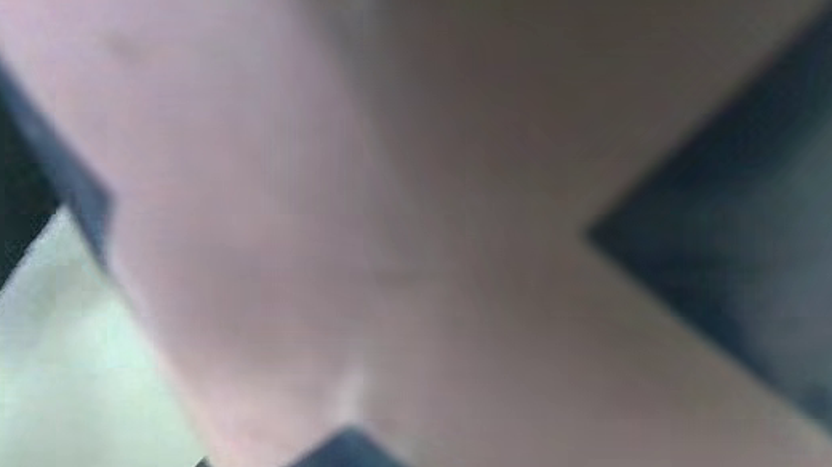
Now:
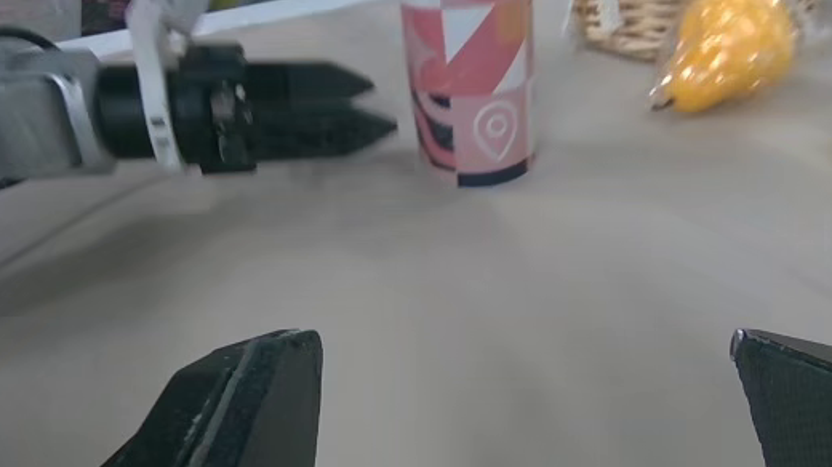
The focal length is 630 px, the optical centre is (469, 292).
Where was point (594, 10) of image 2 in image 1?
out of view
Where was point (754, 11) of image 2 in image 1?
out of view
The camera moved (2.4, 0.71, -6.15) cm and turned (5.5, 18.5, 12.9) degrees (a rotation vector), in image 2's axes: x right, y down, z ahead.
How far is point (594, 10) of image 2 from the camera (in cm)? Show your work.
In image 1: out of view, so can't triangulate
Estimated depth ≈ 46.7 cm
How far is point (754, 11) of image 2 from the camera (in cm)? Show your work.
In image 1: out of view, so can't triangulate
Estimated depth ≈ 35.0 cm
